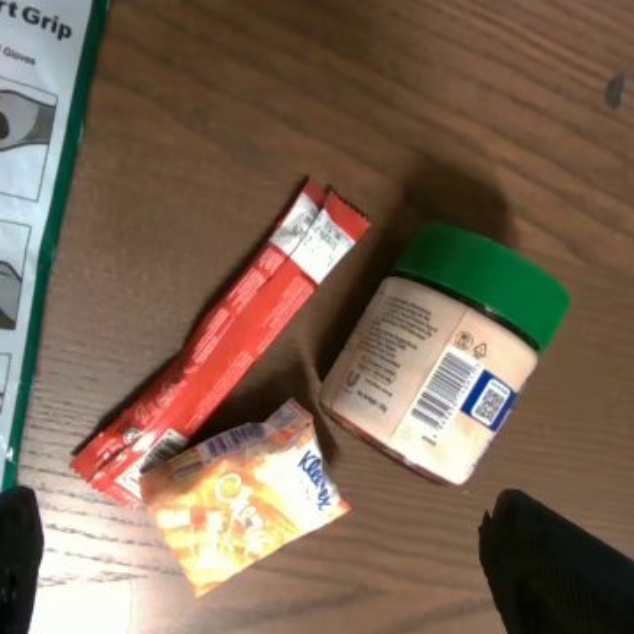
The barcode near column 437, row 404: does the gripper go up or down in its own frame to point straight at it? Down.
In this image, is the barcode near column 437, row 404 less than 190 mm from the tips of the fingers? Yes.
